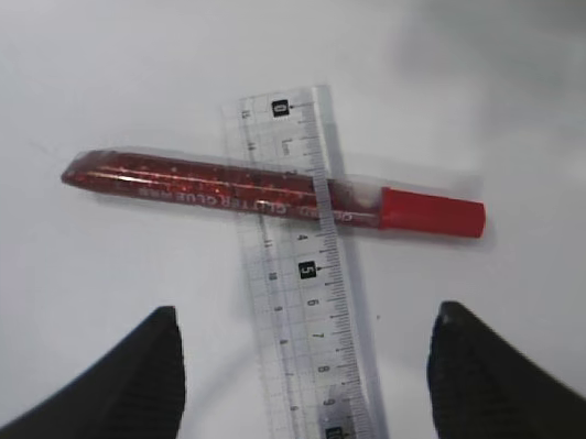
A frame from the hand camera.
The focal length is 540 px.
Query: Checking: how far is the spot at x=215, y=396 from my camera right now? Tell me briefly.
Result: Around 17.8 cm.
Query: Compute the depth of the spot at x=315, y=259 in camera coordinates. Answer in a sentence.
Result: I'd estimate 16.7 cm.
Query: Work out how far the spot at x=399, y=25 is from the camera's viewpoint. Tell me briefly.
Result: Close to 17.8 cm.
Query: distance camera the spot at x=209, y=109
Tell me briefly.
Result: Approximately 17.9 cm.
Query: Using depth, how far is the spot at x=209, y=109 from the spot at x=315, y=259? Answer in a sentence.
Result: It's about 6.1 cm.
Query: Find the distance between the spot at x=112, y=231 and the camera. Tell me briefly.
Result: Maybe 18.0 cm.
